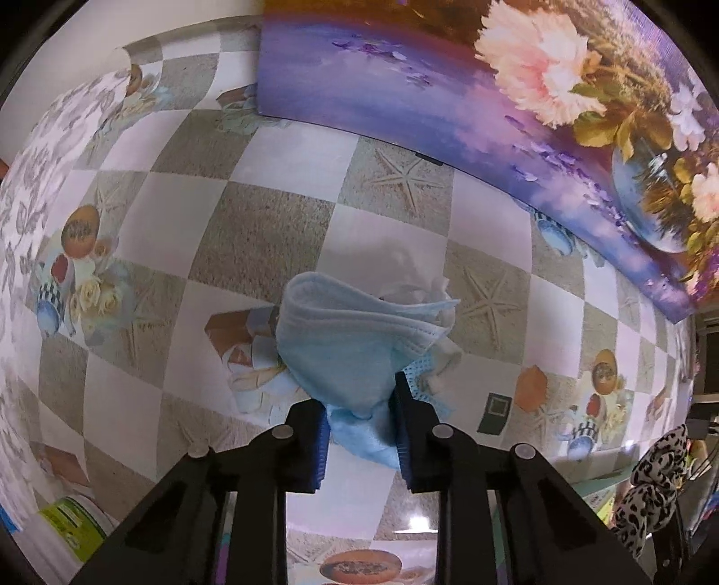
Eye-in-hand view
What's the depth to the checkered desk at 252,234?
Options: 26.0 cm | 13.5 cm
13.5 cm
How much farther off is the point at 463,238 than the blue face mask at 355,342?
Options: 2.9 cm | 5.3 cm
5.3 cm
need distance the checkered desk at 252,234 to the blue face mask at 355,342
Options: 16.8 cm | 8.3 cm | 68.5 cm | 33.9 cm
8.3 cm
Quick check: how far is the point at 463,238 from the point at 290,92?
Options: 41.3 cm | 24.0 cm | 14.0 cm
14.0 cm
dist the point at 285,155 to the point at 358,500?
Options: 20.3 cm | 12.3 cm | 33.3 cm
20.3 cm
Quick one: depth of the point at 500,407?
Options: 56.3 cm | 28.4 cm | 14.3 cm
14.3 cm
